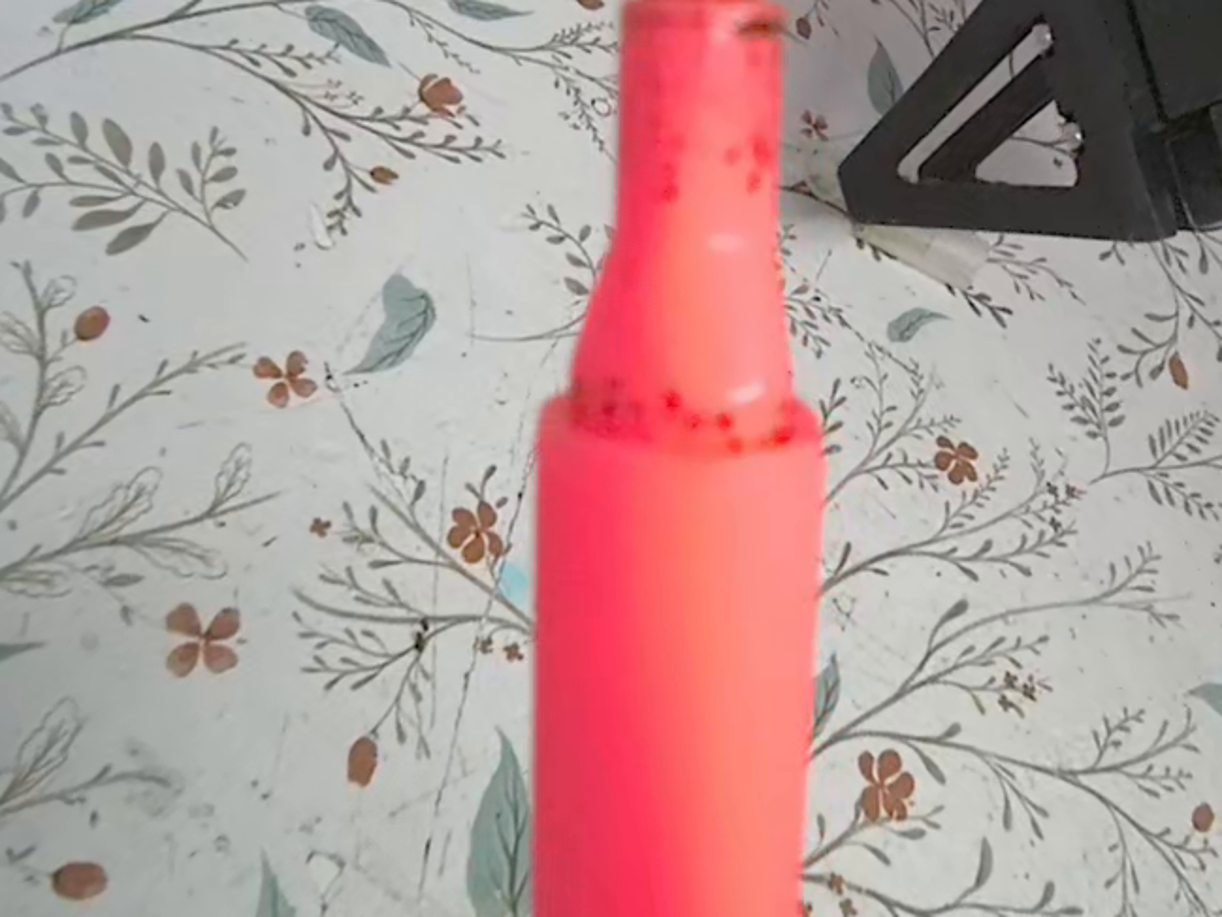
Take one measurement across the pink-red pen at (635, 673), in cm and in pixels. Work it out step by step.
True span ≈ 1.4 cm
Edge pixels: (537, 669), (811, 681)
Span in pixels = √((811 - 537)² + (681 - 669)²) = 274 px
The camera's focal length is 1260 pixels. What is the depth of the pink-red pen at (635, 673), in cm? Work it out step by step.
Depth = focal length · true span / span in pixels = 1260 · 1.4 / 274 = 6.4 cm
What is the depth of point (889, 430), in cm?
33.0
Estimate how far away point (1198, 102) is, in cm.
25.4
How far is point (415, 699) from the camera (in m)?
0.245
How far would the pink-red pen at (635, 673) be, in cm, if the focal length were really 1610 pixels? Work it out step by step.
Depth = focal length · true span / span in pixels = 1610 · 1.4 / 274 = 8.2 cm
